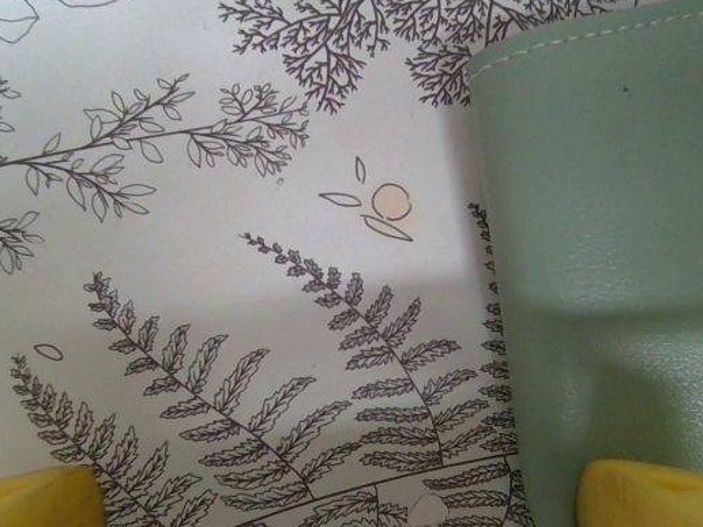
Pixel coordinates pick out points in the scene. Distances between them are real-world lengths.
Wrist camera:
As the crow flies, pixel <429, 66> to pixel <256, 75> is 3.4 cm.
Pixel <203, 222> sits 9.9 cm from the camera.
The vector from pixel <250, 26> to pixel <203, 222> has a length of 3.9 cm.
Pixel <523, 418> sits 9.1 cm from the camera.
